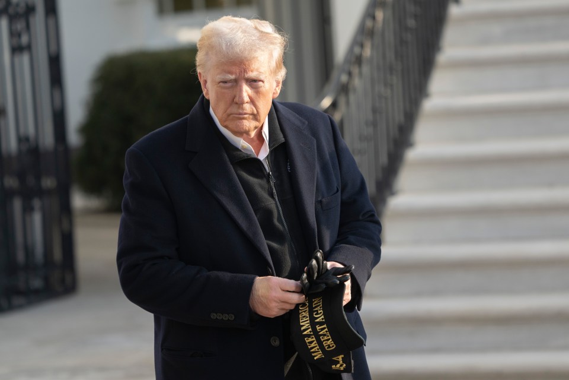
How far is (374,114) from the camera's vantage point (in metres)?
10.1

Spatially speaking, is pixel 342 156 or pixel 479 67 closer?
pixel 342 156

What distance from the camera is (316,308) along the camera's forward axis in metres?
4.07

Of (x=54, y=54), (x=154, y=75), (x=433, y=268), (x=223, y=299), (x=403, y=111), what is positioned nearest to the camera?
(x=223, y=299)

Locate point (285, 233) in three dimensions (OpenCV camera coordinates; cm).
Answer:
(0, 11, 428)

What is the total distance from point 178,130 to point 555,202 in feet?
16.1

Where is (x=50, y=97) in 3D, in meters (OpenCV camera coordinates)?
(-1.88, -0.74, 13.49)

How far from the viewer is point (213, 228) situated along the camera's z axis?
4.16m

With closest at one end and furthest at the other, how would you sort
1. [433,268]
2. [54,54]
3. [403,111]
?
[433,268], [403,111], [54,54]

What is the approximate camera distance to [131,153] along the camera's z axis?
4164mm

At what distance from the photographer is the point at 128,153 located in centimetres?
418

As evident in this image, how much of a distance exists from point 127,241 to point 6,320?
28.0 feet

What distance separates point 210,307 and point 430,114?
21.1 ft

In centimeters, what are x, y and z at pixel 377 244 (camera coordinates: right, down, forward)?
(25, 15, 459)

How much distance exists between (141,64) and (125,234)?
67.1 ft

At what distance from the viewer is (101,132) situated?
80.6 ft

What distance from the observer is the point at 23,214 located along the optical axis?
13133 mm

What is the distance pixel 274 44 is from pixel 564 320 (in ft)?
13.5

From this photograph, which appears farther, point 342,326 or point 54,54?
point 54,54

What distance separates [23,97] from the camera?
13242 millimetres

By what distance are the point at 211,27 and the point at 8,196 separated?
909 centimetres

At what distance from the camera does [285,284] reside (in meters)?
3.98

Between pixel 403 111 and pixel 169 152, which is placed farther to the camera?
pixel 403 111
